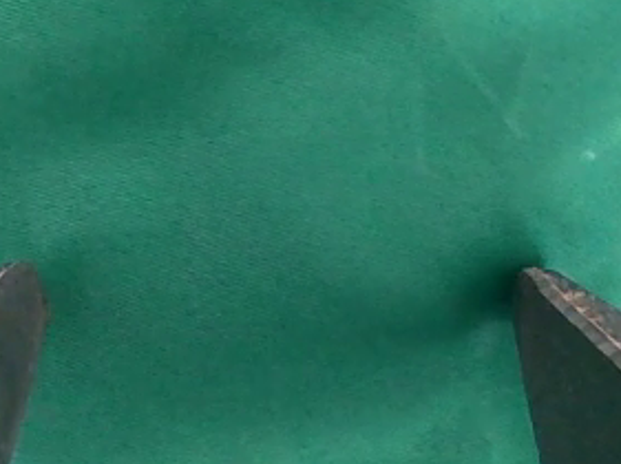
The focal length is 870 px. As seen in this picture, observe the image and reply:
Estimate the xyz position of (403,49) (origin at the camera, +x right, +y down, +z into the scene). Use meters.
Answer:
(0.015, -0.030, 0.144)

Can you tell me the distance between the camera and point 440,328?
0.153 m

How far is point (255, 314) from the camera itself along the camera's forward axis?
15.4 centimetres

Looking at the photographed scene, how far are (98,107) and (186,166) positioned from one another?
18 millimetres

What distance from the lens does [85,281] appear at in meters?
0.153

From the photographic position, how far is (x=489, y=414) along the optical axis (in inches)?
6.16

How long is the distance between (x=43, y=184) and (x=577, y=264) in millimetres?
94

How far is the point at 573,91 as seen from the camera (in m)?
0.144

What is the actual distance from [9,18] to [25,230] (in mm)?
37

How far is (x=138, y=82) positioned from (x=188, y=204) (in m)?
0.022

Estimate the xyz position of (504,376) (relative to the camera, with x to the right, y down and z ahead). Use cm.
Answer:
(3.4, 2.6, 15.5)

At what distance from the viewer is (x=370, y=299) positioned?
5.98 inches

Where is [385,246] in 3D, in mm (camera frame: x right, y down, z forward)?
(13, 2, 149)

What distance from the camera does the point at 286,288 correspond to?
0.499 ft

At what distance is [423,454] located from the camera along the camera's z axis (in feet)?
0.519

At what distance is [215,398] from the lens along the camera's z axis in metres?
0.157

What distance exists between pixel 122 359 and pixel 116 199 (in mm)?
29

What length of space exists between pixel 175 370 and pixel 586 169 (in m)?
0.080
